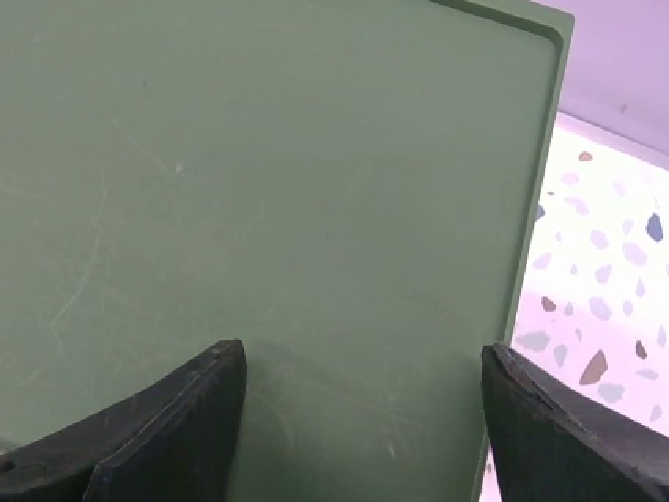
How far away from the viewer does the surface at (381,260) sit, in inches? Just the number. 6.5
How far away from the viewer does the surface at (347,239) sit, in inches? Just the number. 6.6
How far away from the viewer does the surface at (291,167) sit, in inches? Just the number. 6.8
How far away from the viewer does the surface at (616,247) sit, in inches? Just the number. 16.6
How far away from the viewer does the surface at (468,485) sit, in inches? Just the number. 5.7
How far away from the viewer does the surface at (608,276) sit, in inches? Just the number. 16.2
